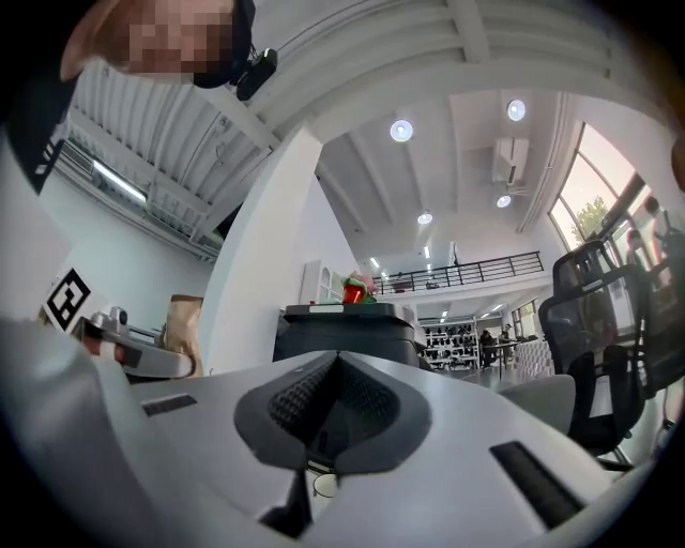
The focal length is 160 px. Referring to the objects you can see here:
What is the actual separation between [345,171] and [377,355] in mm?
5188

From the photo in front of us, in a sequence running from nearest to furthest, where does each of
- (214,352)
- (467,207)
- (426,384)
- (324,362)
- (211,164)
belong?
(426,384)
(324,362)
(214,352)
(211,164)
(467,207)

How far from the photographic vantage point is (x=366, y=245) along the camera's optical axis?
6.61 metres

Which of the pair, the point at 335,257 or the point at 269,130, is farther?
the point at 335,257

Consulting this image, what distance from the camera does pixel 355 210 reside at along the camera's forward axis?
5778 millimetres

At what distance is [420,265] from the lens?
5.94 meters

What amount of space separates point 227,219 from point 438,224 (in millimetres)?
6266

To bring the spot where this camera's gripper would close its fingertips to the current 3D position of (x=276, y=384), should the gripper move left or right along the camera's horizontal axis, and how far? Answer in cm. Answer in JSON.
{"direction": "left", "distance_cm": 2.2}

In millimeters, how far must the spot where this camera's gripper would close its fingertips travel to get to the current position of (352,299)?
441

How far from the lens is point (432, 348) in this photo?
4.89 m

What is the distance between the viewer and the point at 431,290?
5184 millimetres

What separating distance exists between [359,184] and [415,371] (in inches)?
218.65

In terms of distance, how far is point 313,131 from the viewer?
1.05 metres

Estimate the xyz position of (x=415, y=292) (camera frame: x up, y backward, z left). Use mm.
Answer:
(-777, -5482, -2694)

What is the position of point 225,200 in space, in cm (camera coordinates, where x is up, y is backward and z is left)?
(94.3, -178.7, 154.4)

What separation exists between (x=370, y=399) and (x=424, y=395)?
31 mm

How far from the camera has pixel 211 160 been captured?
1440 millimetres

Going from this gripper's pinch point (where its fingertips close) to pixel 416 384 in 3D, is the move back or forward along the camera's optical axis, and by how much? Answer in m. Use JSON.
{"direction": "back", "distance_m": 0.044}

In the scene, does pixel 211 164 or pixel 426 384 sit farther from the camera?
pixel 211 164

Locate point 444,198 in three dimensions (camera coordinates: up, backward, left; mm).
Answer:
(2437, -4602, -3473)

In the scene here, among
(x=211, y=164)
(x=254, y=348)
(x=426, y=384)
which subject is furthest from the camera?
(x=211, y=164)

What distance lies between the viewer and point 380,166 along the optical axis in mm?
4113

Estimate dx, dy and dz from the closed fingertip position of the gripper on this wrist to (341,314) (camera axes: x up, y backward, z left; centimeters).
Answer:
(-8.1, -38.7, -1.0)

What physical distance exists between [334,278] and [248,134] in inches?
79.27

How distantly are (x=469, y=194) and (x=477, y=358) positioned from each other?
5172mm

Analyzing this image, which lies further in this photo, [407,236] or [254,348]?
[407,236]

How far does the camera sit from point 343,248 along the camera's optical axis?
3.25m
